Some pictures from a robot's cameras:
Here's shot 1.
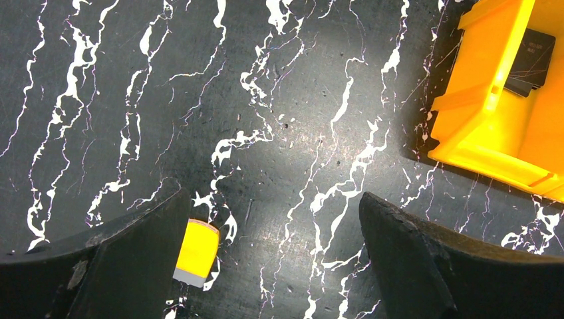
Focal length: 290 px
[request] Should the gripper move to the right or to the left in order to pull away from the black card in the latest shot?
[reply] left
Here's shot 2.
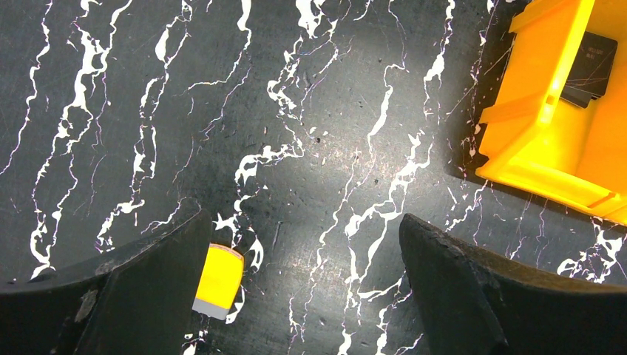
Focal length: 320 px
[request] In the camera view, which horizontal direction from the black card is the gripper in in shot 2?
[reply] left
